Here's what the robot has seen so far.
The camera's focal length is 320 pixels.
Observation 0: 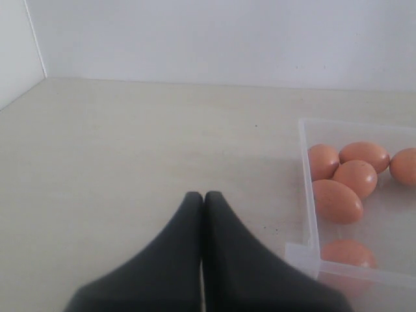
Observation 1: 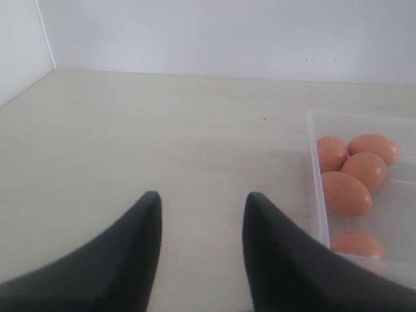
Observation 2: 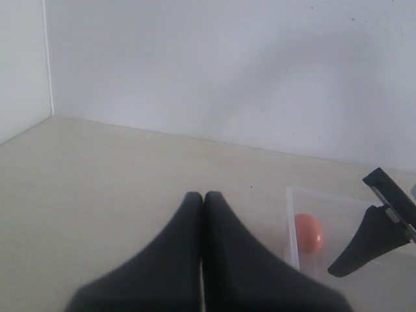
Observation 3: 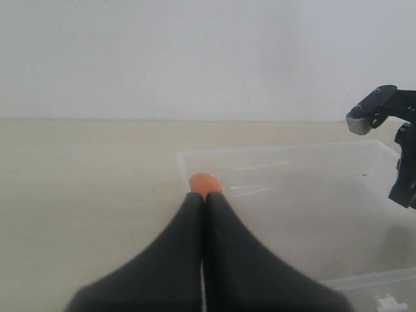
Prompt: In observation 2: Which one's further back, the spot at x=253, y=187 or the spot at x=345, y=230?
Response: The spot at x=253, y=187

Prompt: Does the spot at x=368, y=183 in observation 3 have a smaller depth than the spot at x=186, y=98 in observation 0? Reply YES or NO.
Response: YES

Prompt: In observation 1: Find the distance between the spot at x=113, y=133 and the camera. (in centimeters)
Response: 51.1 centimetres

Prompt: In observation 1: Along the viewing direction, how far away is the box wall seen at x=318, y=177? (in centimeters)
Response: 30.3 centimetres

